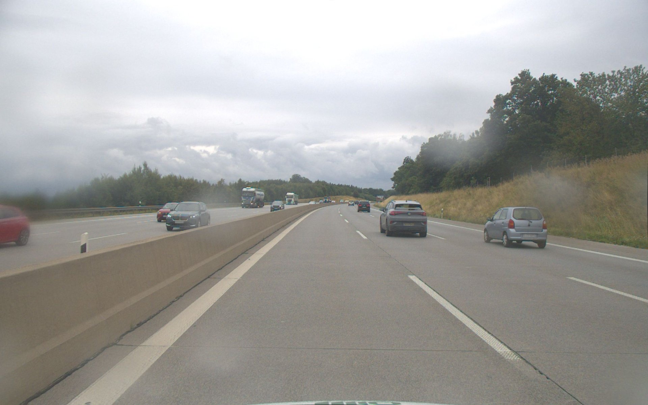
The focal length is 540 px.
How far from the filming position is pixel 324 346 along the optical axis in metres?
5.69

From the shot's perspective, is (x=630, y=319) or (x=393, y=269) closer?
(x=630, y=319)

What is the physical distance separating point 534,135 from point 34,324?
79.4 m

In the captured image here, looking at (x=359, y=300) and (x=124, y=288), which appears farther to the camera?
(x=359, y=300)

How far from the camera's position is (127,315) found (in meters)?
6.14

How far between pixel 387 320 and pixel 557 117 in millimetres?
74735

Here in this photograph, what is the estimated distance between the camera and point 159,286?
7624 millimetres

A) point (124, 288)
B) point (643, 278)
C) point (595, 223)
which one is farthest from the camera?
point (595, 223)

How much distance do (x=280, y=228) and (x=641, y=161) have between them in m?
23.2

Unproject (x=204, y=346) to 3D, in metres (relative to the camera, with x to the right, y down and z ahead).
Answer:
(-1.30, 1.46, 5.70)

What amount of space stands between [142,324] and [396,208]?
1729 centimetres

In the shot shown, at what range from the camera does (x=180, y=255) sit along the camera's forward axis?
353 inches

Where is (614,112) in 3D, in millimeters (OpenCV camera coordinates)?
(32266, -9404, 61680)

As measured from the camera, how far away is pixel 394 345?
19.0 feet

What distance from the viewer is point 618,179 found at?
35700mm

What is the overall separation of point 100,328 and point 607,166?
131ft

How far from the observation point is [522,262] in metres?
14.6

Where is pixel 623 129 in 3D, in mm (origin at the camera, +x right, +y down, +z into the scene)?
(33689, -7588, 62487)

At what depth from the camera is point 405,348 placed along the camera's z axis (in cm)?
575

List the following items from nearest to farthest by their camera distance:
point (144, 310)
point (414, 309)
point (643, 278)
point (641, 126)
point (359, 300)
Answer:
point (144, 310), point (414, 309), point (359, 300), point (643, 278), point (641, 126)

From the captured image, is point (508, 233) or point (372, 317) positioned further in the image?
point (508, 233)

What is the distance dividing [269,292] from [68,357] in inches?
181

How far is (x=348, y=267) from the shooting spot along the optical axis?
12.8 meters
